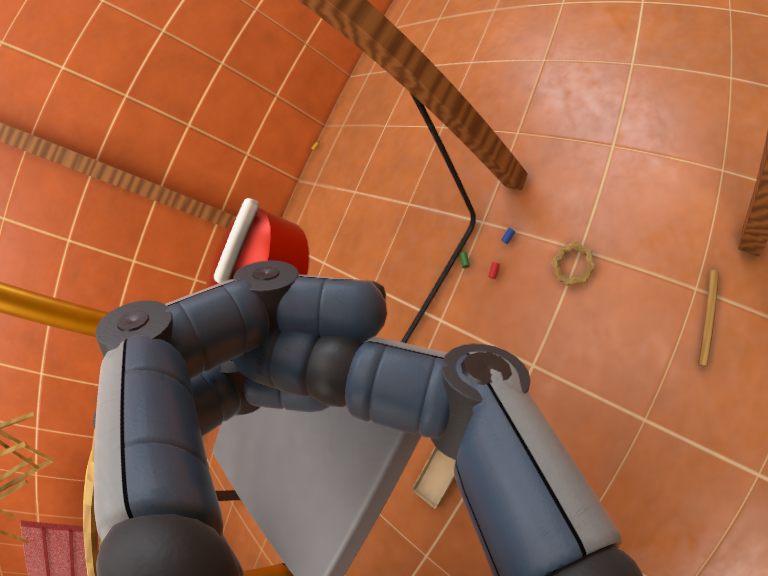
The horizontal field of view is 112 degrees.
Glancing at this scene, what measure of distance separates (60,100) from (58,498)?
187.3cm

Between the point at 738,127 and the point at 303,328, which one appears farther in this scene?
the point at 738,127

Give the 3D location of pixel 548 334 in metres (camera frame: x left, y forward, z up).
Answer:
(-0.389, 0.870, -0.110)

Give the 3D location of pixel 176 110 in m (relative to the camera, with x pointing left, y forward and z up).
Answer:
(0.830, 1.311, 0.710)

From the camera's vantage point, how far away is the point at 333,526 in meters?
0.117

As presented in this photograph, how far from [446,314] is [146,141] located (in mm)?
1298

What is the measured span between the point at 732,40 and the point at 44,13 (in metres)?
2.241

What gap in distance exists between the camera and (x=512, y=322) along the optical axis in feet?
3.085

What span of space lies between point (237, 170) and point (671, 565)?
1.965m

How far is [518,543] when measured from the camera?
4.9 centimetres

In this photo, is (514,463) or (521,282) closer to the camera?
(514,463)

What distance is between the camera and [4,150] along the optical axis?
888mm

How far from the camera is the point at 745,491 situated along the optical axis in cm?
46.8

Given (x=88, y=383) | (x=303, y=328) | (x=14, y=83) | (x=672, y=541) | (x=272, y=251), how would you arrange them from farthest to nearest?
(x=88, y=383) > (x=14, y=83) > (x=672, y=541) > (x=272, y=251) > (x=303, y=328)

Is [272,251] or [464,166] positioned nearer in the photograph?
[272,251]

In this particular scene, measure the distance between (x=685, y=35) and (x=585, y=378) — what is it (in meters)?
1.022

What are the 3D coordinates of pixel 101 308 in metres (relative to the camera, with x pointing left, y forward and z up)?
(1.177, 1.343, -0.085)

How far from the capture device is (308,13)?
1.502 metres

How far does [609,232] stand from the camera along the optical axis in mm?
821

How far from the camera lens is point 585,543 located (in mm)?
44

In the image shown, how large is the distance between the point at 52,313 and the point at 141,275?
1.396 metres

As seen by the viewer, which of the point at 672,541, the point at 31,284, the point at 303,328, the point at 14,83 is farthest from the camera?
the point at 31,284

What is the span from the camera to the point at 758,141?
580mm
